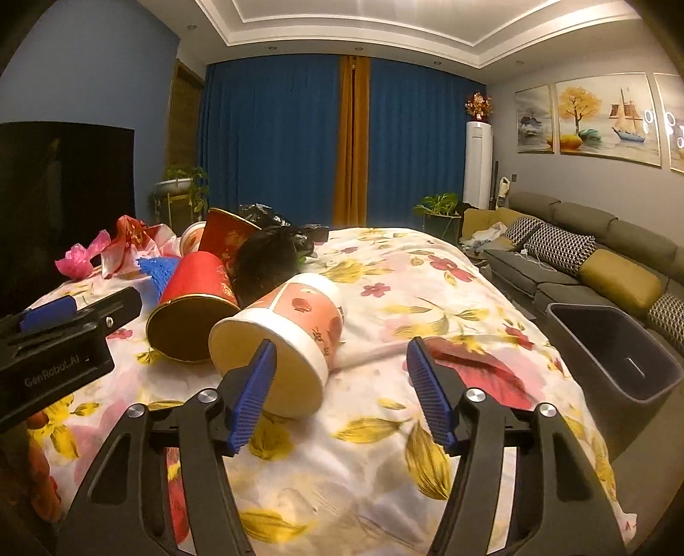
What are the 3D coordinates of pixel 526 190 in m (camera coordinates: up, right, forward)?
(0.992, 2.054, 2.281)

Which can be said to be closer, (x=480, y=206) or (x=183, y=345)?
(x=183, y=345)

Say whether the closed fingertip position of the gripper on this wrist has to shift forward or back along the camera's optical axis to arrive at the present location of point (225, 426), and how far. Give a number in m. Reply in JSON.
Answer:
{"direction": "back", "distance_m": 0.067}

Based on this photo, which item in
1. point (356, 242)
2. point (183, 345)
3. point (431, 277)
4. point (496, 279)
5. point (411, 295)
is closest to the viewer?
point (183, 345)

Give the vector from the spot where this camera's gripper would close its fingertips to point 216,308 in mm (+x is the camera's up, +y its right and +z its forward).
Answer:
(17, -84, 32)

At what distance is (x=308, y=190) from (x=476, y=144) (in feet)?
6.919

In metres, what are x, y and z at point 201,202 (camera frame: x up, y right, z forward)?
(0.621, -1.120, 1.845)

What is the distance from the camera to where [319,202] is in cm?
295.4

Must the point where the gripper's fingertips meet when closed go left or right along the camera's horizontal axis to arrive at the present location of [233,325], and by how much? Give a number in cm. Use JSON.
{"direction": "left", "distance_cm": 5.2}

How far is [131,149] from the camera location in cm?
112.8

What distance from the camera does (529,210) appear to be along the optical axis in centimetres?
207.7

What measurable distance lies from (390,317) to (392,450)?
109 millimetres

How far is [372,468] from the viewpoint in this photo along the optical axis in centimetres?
10.4

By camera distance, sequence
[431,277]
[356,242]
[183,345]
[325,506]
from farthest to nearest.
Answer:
[356,242] → [431,277] → [183,345] → [325,506]

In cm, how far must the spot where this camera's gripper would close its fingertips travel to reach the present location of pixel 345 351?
4.9

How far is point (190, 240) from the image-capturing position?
0.981ft

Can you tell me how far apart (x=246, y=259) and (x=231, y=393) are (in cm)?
14.8

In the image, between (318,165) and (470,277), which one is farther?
(318,165)

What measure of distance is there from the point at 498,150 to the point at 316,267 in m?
3.457

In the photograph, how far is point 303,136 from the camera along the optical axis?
2.659m

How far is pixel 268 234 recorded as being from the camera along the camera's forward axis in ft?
0.663

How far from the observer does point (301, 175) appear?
2.824 meters

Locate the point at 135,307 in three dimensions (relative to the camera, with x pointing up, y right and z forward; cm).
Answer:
(-1.5, -11.4, 11.3)

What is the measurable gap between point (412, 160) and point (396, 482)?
10.638 ft

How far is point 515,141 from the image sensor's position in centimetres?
227.4

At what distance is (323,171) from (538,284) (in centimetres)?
244.3

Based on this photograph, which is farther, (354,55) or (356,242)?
(354,55)
